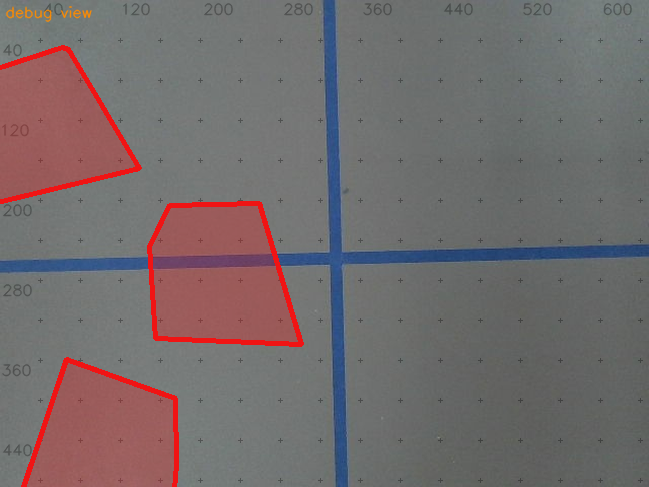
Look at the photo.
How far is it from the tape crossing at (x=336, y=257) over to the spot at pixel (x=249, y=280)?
~7.4 cm
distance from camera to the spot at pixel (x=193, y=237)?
Estimated at 38.8 cm.
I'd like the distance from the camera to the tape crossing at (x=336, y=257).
I'd say 38.6 cm.
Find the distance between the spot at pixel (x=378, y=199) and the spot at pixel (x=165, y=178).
Somewhere around 17.7 cm.
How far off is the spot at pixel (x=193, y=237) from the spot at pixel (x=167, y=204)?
~3.5 cm
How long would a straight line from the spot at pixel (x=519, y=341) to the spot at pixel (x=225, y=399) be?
I get 24.4 cm.
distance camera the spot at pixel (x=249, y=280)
It's roughly 38.6 cm from the lens.
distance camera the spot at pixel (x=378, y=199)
38.6 cm or so.
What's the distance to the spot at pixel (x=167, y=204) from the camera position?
I'd estimate 38.9 cm.
